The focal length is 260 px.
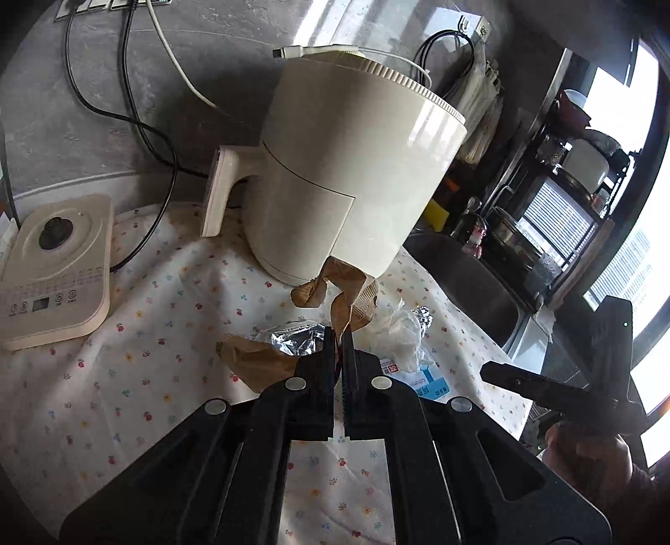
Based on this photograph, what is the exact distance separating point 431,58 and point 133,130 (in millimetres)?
585

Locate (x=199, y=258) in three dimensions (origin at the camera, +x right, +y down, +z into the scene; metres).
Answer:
(-0.161, -0.013, 0.277)

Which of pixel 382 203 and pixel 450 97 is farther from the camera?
pixel 450 97

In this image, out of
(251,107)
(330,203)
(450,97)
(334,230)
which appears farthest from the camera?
(450,97)

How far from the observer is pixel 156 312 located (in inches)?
8.20

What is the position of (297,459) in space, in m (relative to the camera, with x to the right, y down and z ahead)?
(-0.030, 0.155, 0.166)

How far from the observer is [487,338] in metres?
0.361

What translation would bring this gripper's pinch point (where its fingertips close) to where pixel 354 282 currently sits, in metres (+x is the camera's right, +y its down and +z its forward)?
(0.010, -0.028, 0.001)

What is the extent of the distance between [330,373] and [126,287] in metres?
0.247

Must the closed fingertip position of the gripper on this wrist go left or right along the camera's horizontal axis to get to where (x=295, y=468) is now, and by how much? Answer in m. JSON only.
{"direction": "left", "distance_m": 0.031}

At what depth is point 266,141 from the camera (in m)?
0.248

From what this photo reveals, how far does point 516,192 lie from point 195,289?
3.034 feet

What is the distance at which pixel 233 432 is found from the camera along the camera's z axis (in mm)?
62

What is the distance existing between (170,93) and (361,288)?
35.6cm

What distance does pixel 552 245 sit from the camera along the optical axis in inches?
26.25

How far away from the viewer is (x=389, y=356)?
0.832ft

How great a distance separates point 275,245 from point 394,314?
0.500ft

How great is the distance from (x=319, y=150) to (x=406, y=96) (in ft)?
0.286

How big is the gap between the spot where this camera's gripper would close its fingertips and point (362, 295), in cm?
2.5

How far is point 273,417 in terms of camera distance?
6.1 cm

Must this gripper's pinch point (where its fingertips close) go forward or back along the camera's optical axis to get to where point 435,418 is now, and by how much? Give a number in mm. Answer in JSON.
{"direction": "back", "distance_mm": 64}

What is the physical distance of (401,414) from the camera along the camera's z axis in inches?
2.42

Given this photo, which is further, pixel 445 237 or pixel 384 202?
pixel 445 237

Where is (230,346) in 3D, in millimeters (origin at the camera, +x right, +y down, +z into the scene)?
(-59, 45, 135)

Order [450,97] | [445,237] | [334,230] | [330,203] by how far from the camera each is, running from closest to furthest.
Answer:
[330,203] → [334,230] → [450,97] → [445,237]

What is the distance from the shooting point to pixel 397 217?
0.275 meters
